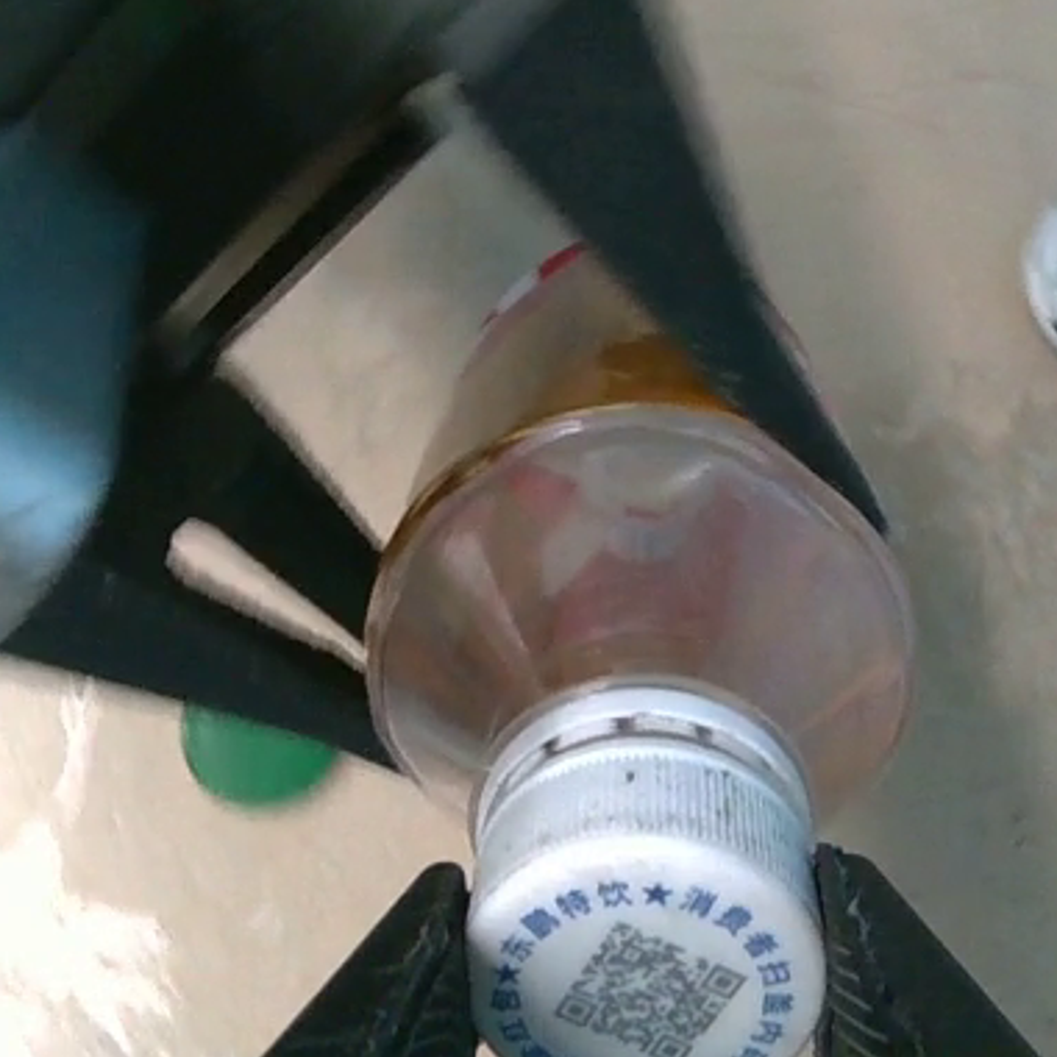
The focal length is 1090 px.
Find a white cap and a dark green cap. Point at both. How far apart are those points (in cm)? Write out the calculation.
White cap: pixel (646, 933), depth ≈ 7.7 cm
Dark green cap: pixel (251, 766), depth ≈ 29.0 cm
Gap across the image ≈ 10.7 cm
Depth gap = 29.0 - 7.7 = 21.3 cm
Distance = √(gap across the image² + depth gap²) = √(10.7² + 21.3²) = 23.8 cm
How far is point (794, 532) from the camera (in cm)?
11.9
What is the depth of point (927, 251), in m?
0.365
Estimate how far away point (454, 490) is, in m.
0.118
